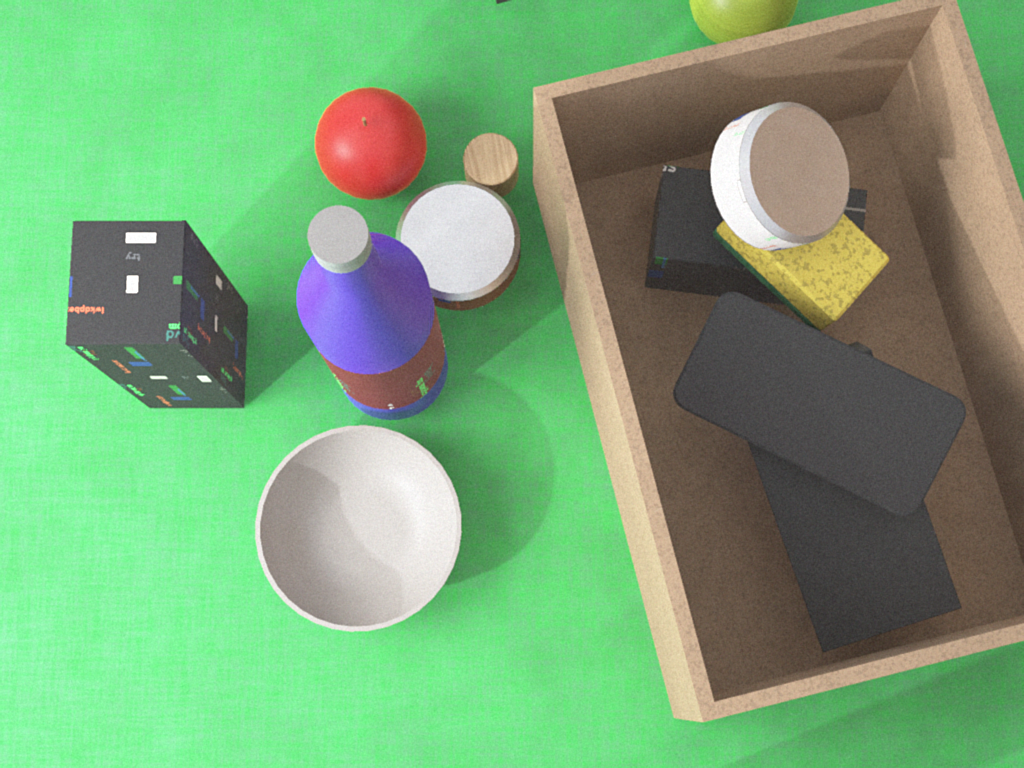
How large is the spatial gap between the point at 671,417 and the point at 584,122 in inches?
8.35

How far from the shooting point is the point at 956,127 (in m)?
0.929

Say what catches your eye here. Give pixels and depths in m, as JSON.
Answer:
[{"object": "bowl", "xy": [358, 528], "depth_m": 1.010}]

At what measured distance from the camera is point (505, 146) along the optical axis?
103.4 centimetres

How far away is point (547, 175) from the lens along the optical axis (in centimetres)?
94.2

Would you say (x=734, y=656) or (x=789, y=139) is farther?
(x=734, y=656)

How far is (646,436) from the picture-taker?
40.19 inches

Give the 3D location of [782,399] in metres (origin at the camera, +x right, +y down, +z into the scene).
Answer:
(0.162, 0.009, 0.899)

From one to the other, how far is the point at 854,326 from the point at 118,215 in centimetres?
52.0

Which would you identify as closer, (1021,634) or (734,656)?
(1021,634)

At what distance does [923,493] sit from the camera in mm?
885

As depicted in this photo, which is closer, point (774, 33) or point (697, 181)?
point (774, 33)

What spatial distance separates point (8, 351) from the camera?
1.042m

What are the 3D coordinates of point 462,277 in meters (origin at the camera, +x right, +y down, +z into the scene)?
(-0.033, -0.072, 1.012)

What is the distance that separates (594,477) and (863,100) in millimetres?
319

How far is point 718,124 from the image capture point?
1.011 meters

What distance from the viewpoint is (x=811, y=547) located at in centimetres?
91.5

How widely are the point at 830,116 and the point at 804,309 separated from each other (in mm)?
187
